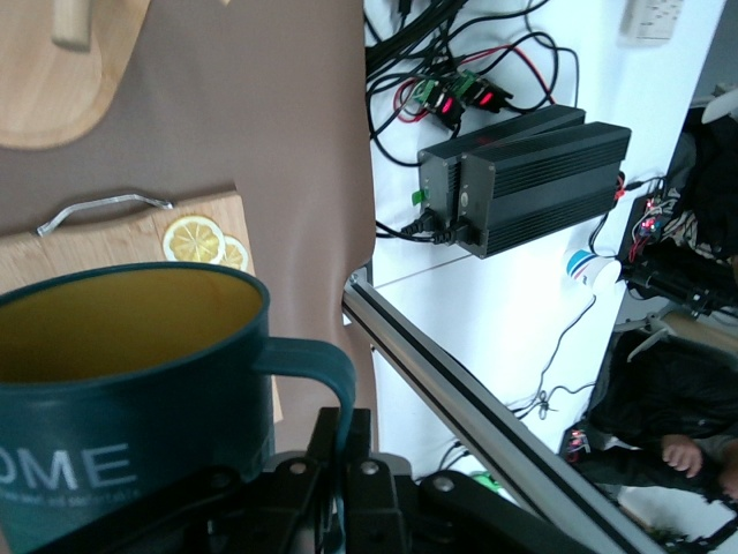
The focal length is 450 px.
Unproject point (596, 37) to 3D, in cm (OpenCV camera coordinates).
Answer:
(31.9, -34.7, 63.0)

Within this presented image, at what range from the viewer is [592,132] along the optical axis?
0.556 meters

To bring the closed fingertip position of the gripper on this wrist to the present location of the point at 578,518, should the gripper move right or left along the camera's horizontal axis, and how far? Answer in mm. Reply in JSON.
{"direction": "right", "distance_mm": 149}

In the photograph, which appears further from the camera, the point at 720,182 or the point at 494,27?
the point at 720,182

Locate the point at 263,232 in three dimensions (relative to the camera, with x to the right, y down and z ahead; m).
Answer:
(-0.117, -0.053, 0.481)

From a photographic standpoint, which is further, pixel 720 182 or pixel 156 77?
pixel 720 182

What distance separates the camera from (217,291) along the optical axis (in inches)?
5.93

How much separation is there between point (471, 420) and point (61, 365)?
325mm

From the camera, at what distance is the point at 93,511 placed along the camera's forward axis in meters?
0.100

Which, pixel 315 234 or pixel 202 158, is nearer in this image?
pixel 202 158

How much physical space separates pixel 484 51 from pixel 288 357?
537 millimetres

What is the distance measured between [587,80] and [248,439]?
73.0 cm

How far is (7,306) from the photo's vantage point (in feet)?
0.438

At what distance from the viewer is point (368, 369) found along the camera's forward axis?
67.5 cm

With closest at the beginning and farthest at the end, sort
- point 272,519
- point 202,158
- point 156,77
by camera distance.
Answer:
point 272,519 → point 156,77 → point 202,158

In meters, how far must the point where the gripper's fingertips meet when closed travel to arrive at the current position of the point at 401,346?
0.321

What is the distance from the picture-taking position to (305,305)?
1.805 feet

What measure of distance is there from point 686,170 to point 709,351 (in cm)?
67.9

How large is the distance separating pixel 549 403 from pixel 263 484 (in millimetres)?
1128

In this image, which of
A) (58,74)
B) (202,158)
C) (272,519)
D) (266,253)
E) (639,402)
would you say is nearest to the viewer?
(272,519)

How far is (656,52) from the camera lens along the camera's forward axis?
71.0cm

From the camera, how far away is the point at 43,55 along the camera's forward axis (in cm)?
32.7

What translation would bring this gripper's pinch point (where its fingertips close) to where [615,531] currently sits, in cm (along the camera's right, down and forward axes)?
(16.8, 9.9, 12.3)

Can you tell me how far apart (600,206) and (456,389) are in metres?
0.363

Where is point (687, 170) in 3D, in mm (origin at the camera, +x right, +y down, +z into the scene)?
(872, -309, 1225)

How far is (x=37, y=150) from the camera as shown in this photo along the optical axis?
35.8 centimetres

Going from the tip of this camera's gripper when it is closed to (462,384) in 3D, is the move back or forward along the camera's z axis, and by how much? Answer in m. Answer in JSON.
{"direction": "forward", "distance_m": 0.265}
